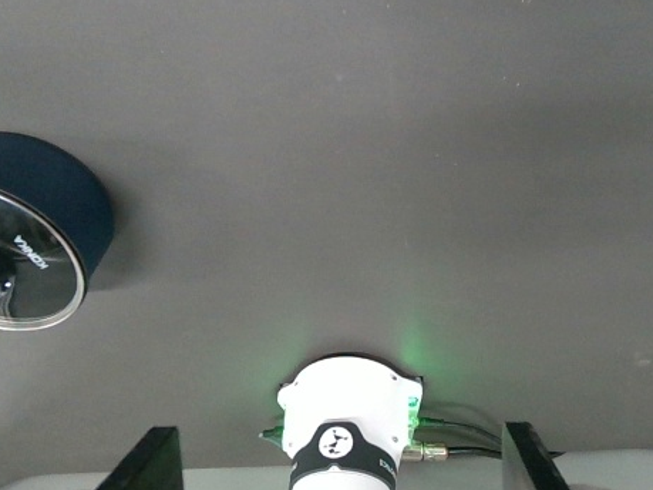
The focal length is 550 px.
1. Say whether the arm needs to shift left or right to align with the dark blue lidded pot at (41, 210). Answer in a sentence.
The side of the gripper that the dark blue lidded pot at (41, 210) is on is the left.
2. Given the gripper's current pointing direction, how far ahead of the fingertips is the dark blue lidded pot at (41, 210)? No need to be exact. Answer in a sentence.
Moving straight along its axis, the tool tip reaches the level of the dark blue lidded pot at (41, 210) after 11 in.
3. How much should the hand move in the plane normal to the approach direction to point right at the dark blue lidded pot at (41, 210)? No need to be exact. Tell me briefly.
Shift 10 in left and 3 in up.
